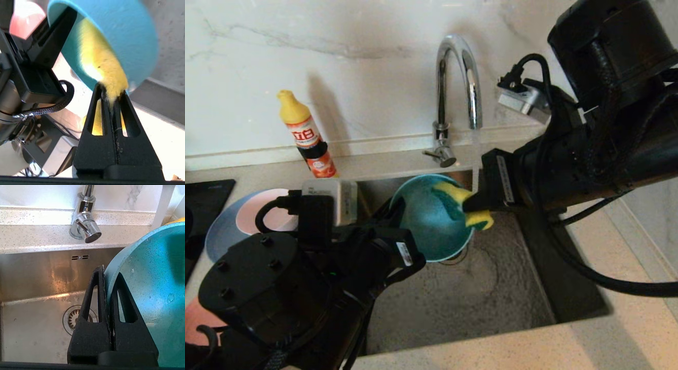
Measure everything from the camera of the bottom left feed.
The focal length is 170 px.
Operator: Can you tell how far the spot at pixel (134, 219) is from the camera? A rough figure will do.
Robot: 0.55 m.
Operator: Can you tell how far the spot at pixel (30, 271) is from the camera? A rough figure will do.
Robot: 0.44 m.
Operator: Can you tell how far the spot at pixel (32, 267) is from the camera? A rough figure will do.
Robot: 0.43 m.
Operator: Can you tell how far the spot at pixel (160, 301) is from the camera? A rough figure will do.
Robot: 0.19 m.
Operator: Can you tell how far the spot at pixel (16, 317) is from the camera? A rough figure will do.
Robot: 0.50 m.
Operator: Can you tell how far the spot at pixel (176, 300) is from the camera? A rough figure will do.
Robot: 0.19 m.
